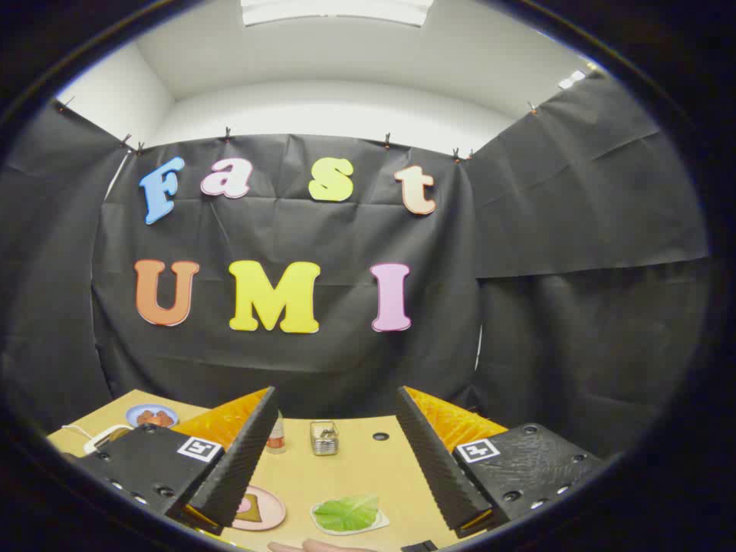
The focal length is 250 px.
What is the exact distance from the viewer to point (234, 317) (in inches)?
32.45

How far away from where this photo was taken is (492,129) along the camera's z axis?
1.177 m

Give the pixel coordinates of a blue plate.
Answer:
(152, 416)

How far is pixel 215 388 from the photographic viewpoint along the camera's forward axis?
0.749 metres

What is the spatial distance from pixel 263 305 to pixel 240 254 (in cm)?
24.4

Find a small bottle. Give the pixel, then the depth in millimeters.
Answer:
[276, 437], 466 millimeters

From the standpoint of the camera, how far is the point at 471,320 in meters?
1.009

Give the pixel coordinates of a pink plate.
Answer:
(271,512)

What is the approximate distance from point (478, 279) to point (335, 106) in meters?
1.252

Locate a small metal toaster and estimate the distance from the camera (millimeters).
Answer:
(325, 438), 533 millimeters

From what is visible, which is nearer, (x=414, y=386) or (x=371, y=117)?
(x=414, y=386)

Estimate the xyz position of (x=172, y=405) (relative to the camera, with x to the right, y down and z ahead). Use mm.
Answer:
(-722, 567, 570)

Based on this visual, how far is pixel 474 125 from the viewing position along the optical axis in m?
1.160

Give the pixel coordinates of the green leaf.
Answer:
[346, 512]

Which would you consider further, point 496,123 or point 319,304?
point 496,123

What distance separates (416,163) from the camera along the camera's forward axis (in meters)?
1.084

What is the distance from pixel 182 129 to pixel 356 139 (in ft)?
3.360

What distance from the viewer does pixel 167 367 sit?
0.692 m

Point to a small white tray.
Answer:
[379, 523]

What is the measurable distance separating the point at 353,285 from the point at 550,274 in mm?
747

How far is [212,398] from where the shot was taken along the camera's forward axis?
736 mm

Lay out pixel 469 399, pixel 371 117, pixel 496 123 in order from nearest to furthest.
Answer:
pixel 469 399, pixel 371 117, pixel 496 123

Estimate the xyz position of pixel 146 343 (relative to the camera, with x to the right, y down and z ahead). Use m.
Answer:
(-0.916, 0.322, 0.674)
